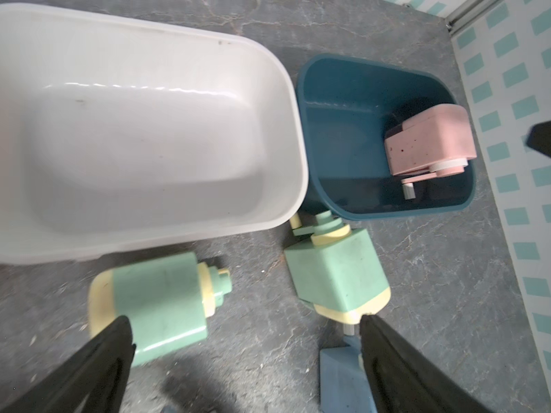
how far to strafe and how far to raise or lower to aim at the white bin near (x=110, y=143)
In inches, please. Number only. Use signs: + is right and up.
Answer: -4.9, 1.4
Do we move right or left to line up with the green sharpener near (x=160, y=304)?
Answer: left
Could you estimate how far the white bin near (x=110, y=143) is from the camera? In inches, please. Number only.
Answer: 8.5
In the direction the gripper is pointing, how far off is the green sharpener near (x=160, y=304)? In inches, please. Number only.
Answer: 1.4
